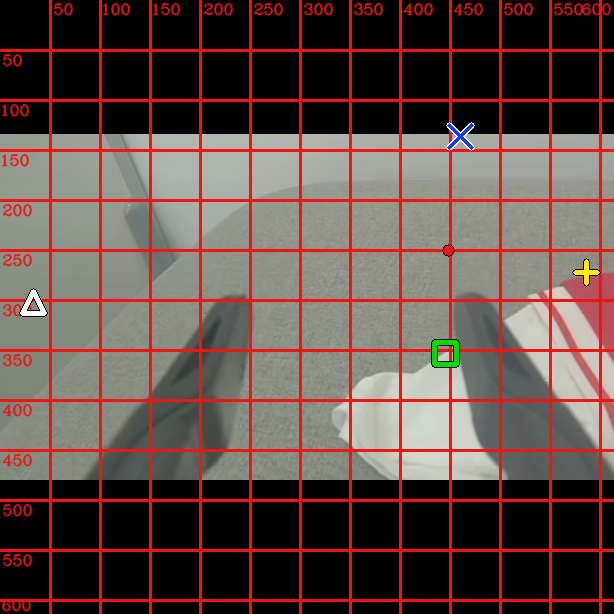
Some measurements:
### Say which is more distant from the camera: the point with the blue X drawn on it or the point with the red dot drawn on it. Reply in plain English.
Farther: the point with the blue X drawn on it

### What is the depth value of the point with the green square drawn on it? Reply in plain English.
Roughly 22.6 centimetres.

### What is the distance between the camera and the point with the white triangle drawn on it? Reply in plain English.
Looks like 71.1 centimetres.

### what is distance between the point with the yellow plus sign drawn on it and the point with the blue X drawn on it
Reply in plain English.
My estimate is 35.6 centimetres.

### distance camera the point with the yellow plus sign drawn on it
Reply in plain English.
The camera is 27.0 centimetres from the point with the yellow plus sign drawn on it.

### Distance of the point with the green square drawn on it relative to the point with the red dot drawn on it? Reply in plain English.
Straight line: 11.7 centimetres.

